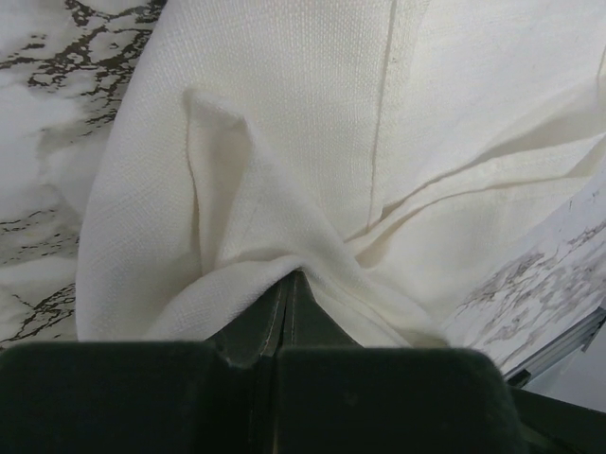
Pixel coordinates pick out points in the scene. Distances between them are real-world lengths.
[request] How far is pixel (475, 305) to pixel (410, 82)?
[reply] About 216 mm
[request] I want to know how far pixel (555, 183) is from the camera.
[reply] About 218 mm
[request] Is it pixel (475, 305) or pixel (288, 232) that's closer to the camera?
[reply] Pixel (288, 232)
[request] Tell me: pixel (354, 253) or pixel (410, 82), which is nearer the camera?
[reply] Pixel (410, 82)
